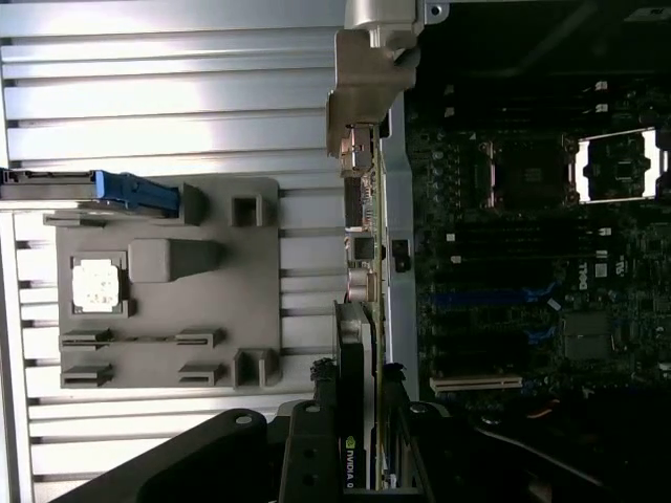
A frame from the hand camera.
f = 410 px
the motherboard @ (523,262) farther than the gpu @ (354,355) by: 260 mm
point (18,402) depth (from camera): 415 mm
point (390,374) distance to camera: 143 mm
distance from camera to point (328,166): 408 mm
